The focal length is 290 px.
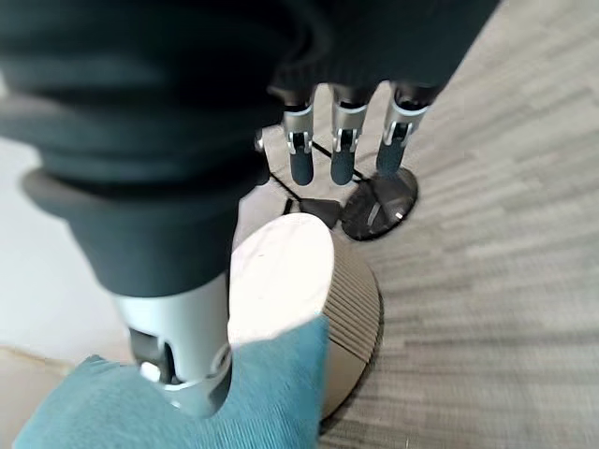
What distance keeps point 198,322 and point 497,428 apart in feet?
2.342

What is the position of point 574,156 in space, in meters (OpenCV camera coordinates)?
(0.705, -0.201, 0.722)

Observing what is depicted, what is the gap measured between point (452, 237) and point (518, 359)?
0.339 m

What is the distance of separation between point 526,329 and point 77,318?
3.563 feet

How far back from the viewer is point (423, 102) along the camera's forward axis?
130 mm

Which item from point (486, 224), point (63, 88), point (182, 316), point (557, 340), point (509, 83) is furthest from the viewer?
point (509, 83)

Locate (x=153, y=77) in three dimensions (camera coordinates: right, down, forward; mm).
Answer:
(-17, -21, 38)

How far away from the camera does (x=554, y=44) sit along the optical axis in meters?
0.940

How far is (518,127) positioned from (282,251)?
78.3 cm

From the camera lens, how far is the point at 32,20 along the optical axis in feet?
0.125

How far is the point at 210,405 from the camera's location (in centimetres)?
7.2

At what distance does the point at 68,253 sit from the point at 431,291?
1.013 meters

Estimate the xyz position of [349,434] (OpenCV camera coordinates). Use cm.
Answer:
(15.1, 46.9, 71.1)

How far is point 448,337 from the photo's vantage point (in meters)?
0.685

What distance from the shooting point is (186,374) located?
0.064 metres

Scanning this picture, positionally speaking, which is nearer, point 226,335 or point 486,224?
point 226,335

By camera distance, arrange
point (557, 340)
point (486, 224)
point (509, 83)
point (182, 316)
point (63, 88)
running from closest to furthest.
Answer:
1. point (63, 88)
2. point (182, 316)
3. point (557, 340)
4. point (486, 224)
5. point (509, 83)

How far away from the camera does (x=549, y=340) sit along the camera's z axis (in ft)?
1.851

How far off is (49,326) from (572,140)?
1426 mm

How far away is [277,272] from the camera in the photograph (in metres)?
0.739

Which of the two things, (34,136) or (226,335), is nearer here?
(34,136)

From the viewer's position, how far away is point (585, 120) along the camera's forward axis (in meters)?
0.750

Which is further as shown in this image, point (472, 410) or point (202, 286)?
point (472, 410)
